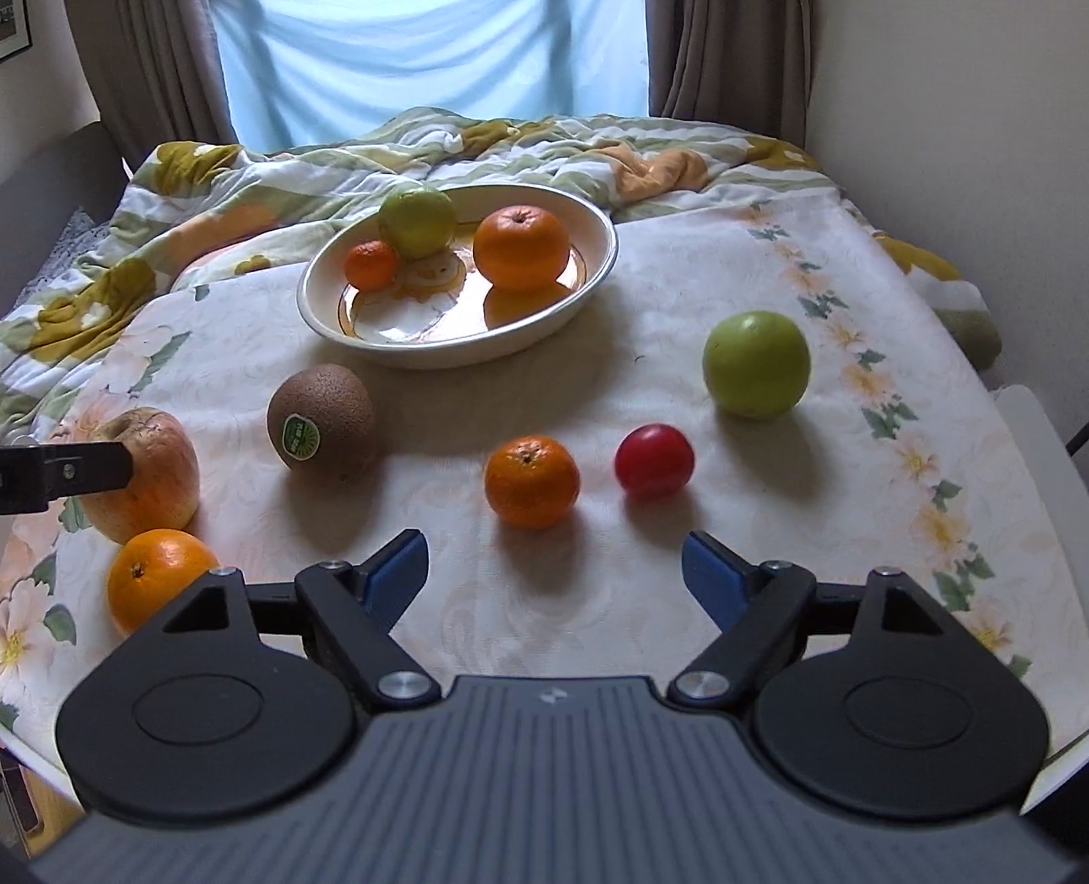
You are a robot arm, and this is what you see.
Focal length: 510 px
**Question:** A hand sweeping in sideways from the right side of the frame would come level with which one first, the orange seen at 531,477 or the green apple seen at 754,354?
**Answer:** the green apple

**Question:** Going to the orange seen at 531,477 after the green apple, would the gripper head right or left?
**Answer:** left

